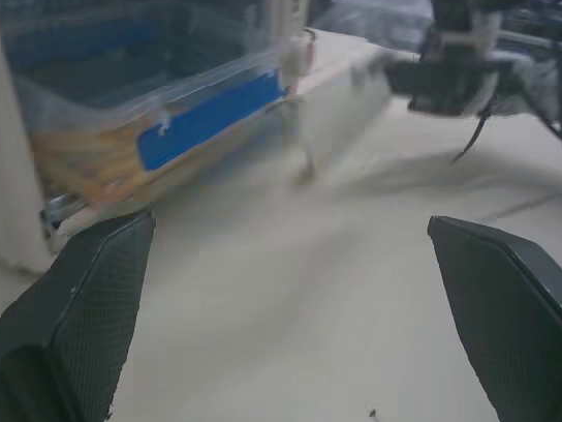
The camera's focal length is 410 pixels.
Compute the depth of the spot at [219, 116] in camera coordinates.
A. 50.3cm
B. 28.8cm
B.
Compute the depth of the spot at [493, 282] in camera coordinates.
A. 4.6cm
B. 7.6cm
B.
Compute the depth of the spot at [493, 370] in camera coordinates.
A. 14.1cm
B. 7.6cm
B.
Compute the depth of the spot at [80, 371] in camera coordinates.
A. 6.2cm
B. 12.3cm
A.
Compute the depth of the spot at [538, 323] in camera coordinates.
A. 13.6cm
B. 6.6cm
B.
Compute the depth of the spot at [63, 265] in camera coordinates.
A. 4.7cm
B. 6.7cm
B.
